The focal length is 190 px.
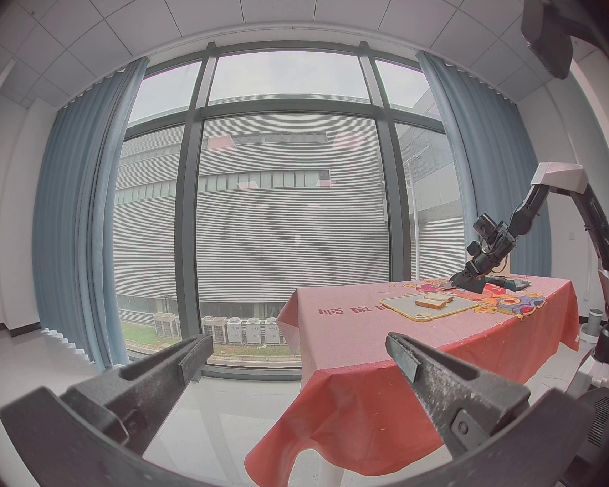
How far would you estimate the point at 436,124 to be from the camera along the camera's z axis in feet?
4.362

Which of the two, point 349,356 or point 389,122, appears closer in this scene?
point 349,356

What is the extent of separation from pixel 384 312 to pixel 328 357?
10.11 inches

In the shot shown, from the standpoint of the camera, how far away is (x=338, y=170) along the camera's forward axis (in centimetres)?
127.9

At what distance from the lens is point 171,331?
3.616 feet

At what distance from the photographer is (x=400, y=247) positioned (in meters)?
1.158

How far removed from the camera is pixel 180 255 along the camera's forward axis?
1011 millimetres

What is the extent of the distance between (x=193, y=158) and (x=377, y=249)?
146.5 centimetres

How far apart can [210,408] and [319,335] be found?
108.5cm

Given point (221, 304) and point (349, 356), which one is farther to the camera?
point (221, 304)

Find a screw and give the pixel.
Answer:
(460,426)

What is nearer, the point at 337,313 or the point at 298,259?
the point at 337,313

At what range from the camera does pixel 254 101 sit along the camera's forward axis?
3.901 feet

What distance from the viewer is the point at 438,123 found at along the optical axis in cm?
133.0

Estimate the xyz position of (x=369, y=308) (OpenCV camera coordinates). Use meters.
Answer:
(0.185, 0.182, 0.496)

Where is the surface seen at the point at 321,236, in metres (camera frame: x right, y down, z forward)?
(0.115, -0.050, 1.257)

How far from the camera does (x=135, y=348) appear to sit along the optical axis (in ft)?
3.489

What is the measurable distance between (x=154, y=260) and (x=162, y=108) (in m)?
1.270
